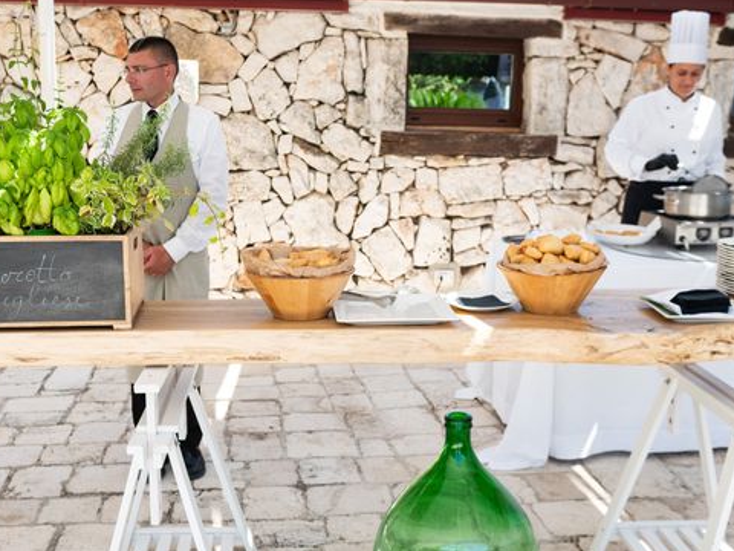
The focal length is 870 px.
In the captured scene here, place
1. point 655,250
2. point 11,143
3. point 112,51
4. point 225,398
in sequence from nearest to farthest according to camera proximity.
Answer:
point 11,143 < point 655,250 < point 225,398 < point 112,51

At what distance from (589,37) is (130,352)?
565 cm

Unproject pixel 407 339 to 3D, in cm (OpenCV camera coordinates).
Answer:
(11, 17, 235)

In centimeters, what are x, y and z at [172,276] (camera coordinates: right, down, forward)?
(-85, 0, 378)

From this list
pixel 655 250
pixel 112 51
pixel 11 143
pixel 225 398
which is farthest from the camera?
pixel 112 51

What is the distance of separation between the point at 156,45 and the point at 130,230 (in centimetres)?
153

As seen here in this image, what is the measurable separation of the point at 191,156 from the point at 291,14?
3.25 metres

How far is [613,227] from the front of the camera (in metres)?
4.43

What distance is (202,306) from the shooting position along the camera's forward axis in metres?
2.62

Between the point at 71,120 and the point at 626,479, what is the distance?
85.2 inches

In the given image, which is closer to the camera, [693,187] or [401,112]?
[693,187]

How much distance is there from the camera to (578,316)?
101 inches

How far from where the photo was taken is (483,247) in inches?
283

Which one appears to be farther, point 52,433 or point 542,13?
point 542,13

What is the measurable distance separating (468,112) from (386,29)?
3.27 feet

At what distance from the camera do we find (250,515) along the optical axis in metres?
3.53

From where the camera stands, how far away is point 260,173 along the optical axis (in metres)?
6.79

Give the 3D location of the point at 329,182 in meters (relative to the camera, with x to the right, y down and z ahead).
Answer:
(-0.30, -0.73, 6.90)

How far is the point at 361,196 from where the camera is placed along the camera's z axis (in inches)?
273

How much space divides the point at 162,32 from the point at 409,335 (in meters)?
4.85

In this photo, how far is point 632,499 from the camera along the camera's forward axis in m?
3.75

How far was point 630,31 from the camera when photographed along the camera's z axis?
703cm

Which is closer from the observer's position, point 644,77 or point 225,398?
point 225,398
